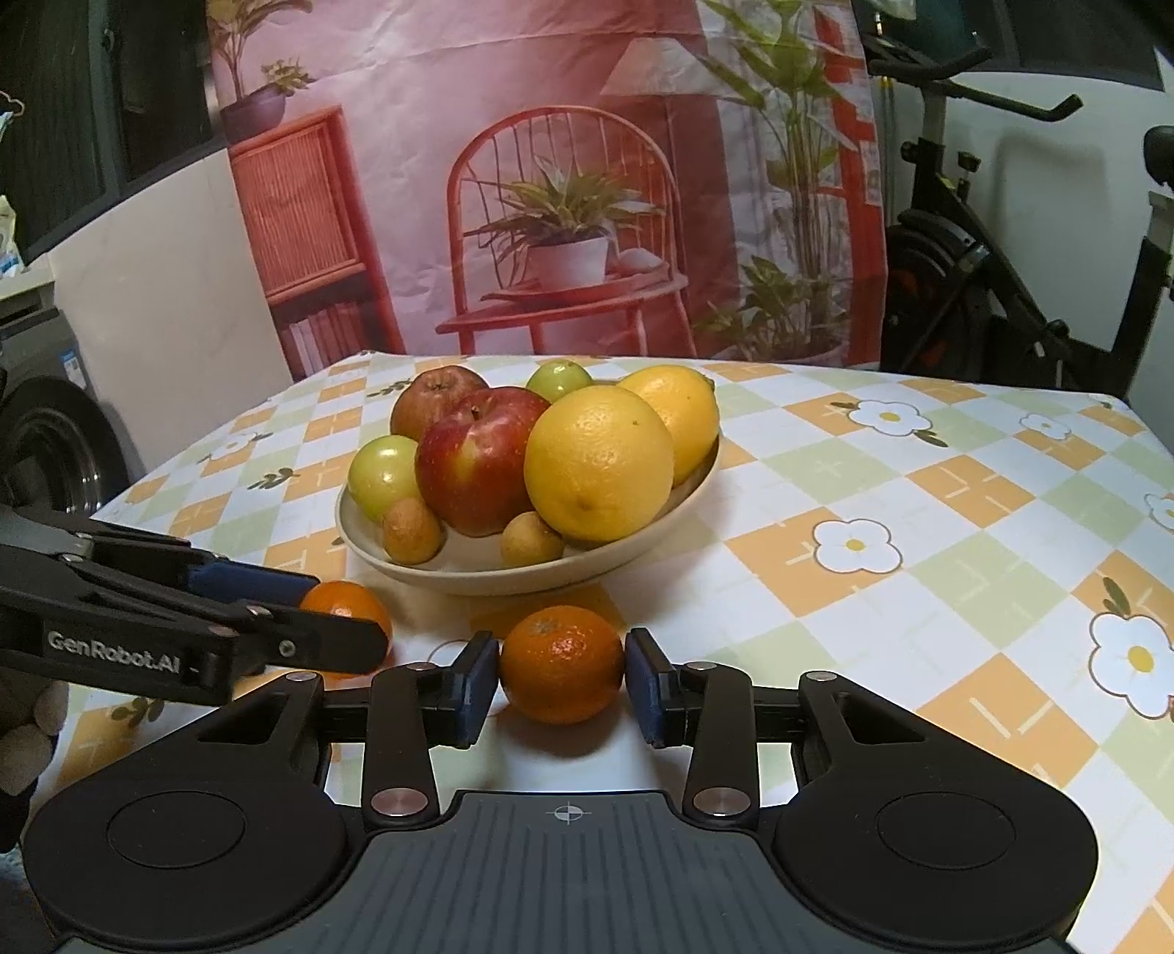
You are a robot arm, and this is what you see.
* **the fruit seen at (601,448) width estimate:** 52mm
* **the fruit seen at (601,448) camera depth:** 179mm
